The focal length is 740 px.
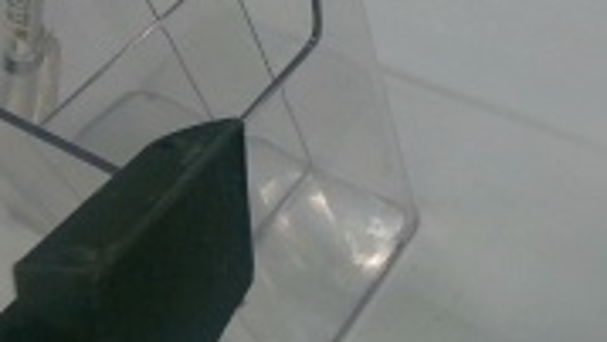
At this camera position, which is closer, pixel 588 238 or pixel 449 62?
pixel 588 238

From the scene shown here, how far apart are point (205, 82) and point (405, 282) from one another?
0.076m

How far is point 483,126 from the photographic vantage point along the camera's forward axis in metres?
0.231

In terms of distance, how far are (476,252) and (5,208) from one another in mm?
156

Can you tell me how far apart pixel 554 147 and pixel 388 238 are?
2.40 inches

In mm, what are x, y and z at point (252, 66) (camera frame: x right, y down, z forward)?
(-13, -28, 201)

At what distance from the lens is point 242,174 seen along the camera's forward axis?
0.322ft

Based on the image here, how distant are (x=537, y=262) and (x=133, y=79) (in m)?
0.117

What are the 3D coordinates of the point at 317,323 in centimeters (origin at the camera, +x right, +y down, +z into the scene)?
(0.4, 3.8, 19.0)

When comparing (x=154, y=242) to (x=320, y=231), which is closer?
(x=154, y=242)

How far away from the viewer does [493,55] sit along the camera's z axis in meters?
0.249

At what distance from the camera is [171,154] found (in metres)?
0.091

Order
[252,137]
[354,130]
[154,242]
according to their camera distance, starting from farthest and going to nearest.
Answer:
[354,130], [252,137], [154,242]

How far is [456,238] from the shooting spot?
0.691ft

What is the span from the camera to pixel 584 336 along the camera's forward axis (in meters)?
0.182

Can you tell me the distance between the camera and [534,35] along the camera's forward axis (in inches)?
9.82

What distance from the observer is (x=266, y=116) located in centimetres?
14.1

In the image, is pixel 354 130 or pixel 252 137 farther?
pixel 354 130

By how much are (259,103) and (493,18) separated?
0.149 m

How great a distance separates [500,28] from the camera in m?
0.256

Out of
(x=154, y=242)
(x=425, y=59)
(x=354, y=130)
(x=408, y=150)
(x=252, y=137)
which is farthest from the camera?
(x=425, y=59)

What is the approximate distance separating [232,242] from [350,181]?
0.082m

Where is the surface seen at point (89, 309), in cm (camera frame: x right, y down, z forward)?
(-1.8, 1.2, 7.0)
